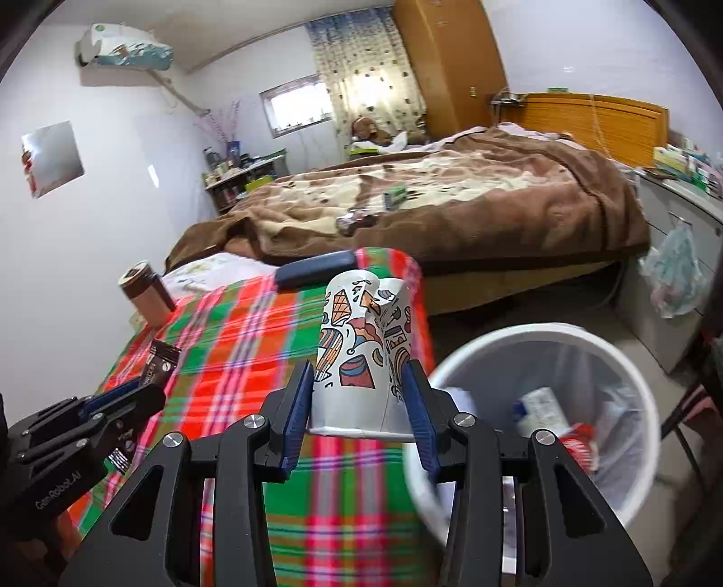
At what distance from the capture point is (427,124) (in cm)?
214.6

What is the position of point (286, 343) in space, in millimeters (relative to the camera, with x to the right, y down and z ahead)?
(-84, 54, 337)

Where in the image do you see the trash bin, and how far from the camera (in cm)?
[533,337], 24.0 cm

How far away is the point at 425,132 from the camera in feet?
7.247

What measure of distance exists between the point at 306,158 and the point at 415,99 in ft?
3.890

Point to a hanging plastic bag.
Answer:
(678, 276)

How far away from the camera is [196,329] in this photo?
0.427m

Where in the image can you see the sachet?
[158,361]

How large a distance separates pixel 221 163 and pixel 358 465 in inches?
106.80

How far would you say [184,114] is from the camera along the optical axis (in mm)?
1759

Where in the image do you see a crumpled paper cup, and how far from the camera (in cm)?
[362,343], 10.7 cm

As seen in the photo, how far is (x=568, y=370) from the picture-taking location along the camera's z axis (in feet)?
0.739

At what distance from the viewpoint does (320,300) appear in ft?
1.282

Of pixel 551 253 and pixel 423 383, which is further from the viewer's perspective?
pixel 551 253

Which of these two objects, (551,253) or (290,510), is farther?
(551,253)

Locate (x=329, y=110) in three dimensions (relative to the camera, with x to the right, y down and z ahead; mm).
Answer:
(-229, -1767, 2170)

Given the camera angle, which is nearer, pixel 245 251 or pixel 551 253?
pixel 551 253

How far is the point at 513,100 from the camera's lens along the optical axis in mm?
1230

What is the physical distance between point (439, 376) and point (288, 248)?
569 millimetres

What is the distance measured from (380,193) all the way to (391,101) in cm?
179.3

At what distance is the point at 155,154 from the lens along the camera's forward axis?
144.3 centimetres
